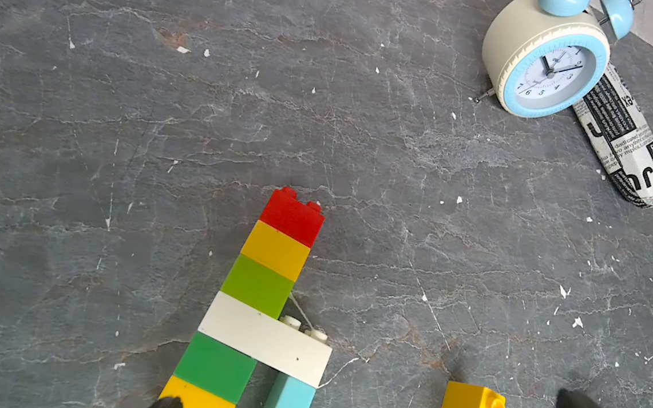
What's the distance to point <613, 51> from the camera position? about 406mm
how much deeper in the frame is point <171, 64> than point <312, 384> about 65mm
How far does point <572, 185> lie from the point of view of this shot? about 326mm
Could you estimate how far point <627, 262> is from the camera? about 317mm
